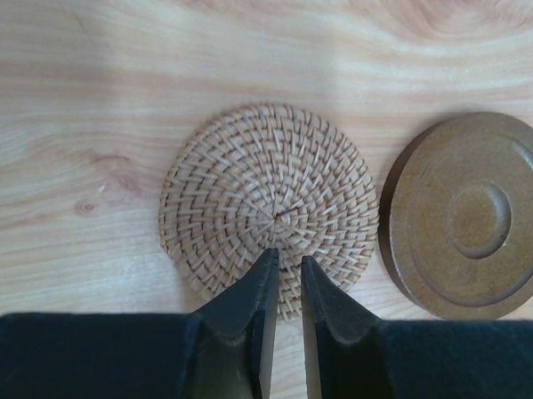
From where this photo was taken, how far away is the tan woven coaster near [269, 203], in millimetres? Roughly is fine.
155

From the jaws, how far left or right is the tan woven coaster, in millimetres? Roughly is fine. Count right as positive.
-9

